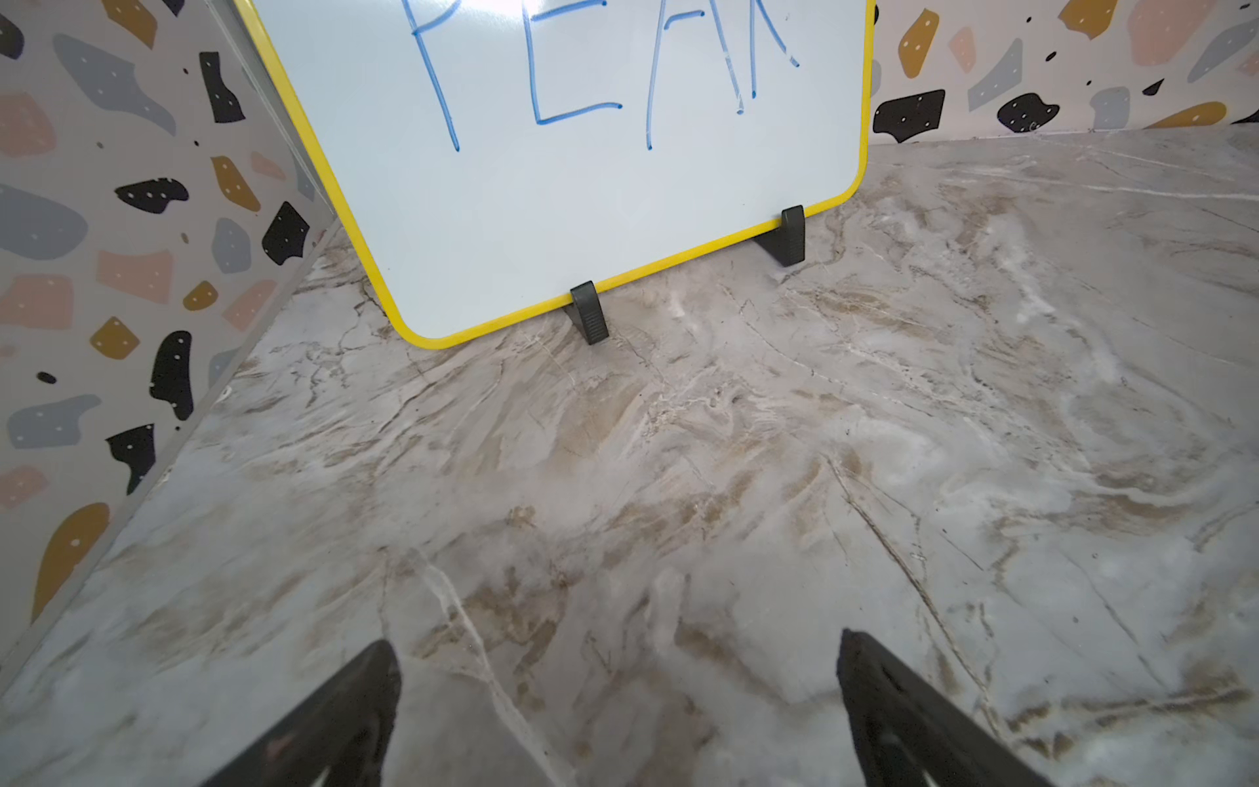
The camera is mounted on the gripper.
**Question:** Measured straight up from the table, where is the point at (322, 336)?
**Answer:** Approx. 0.0 cm.

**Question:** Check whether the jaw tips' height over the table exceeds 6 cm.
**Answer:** Yes.

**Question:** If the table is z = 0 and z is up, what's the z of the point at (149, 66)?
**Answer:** Approx. 10.4 cm.

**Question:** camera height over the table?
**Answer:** Approx. 17.8 cm.

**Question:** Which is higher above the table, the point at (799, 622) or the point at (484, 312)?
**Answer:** The point at (484, 312).

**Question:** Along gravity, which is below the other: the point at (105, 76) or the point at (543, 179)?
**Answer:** The point at (543, 179).

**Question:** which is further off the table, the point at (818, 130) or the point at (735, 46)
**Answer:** The point at (735, 46).

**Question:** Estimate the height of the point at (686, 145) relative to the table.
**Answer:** Approx. 6.9 cm.

